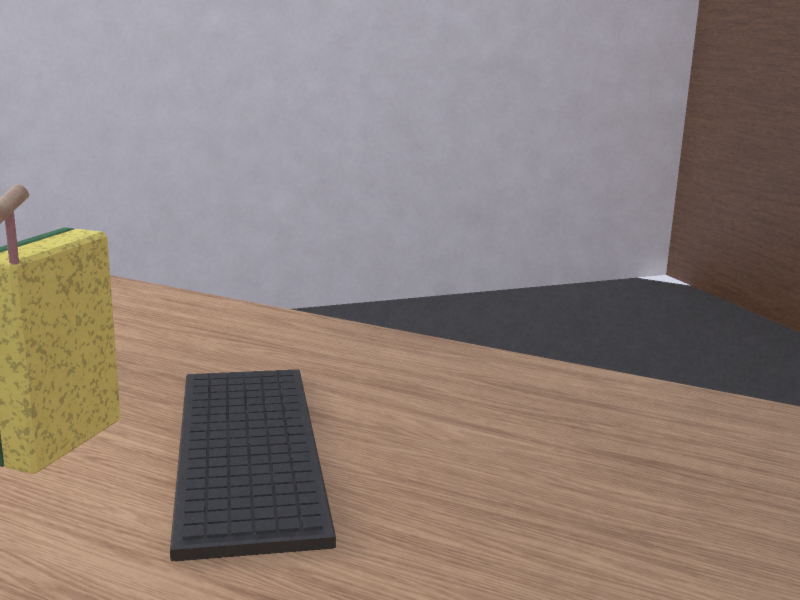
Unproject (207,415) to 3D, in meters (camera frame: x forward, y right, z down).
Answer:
(0.934, -0.198, 0.119)

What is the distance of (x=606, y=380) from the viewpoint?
1091 mm

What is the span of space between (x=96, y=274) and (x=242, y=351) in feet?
2.414

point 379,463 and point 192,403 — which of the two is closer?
point 379,463

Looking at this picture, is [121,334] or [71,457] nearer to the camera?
[71,457]

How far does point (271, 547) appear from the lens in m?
0.721

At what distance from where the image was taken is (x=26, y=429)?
0.391m

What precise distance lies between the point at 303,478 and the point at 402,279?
137.19 inches

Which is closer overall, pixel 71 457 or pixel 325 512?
pixel 325 512

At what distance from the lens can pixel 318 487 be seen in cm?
80.0

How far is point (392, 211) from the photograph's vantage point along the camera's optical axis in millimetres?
4161

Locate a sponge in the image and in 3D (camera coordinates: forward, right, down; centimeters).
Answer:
(55, 347), at (39.9, -15.2, 2.1)

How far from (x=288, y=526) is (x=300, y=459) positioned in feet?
0.377

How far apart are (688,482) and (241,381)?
0.484m

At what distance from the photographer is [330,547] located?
2.398 feet

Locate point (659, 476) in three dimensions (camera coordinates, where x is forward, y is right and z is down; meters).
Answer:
(0.866, 0.248, 0.169)

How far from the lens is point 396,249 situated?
422.5cm

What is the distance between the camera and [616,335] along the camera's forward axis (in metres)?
3.897
